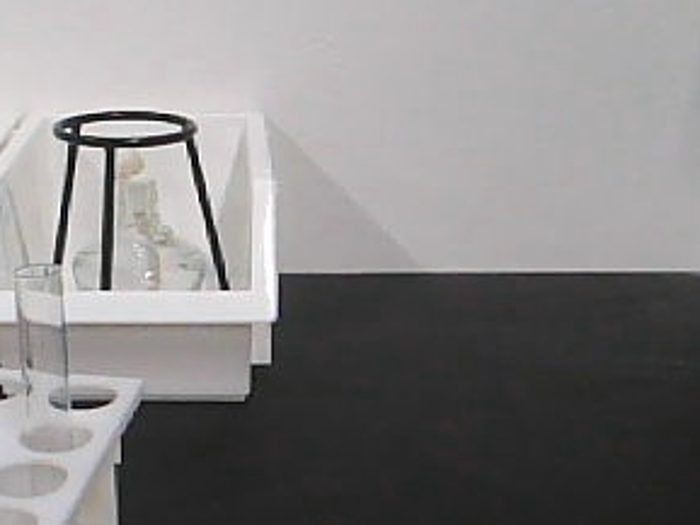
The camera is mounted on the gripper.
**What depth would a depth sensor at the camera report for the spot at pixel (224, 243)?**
Maybe 75.4 cm.

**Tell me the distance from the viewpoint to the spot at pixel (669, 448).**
60.4 cm.

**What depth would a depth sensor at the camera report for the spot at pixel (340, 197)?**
82.9 cm, roughly.

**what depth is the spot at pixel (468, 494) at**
The camera is 54.8 cm from the spot at pixel (468, 494).

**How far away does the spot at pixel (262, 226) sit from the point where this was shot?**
62.0 cm from the camera.

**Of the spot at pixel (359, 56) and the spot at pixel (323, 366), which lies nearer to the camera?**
Looks like the spot at pixel (323, 366).

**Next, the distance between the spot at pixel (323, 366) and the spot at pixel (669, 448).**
The distance is about 18.8 cm.

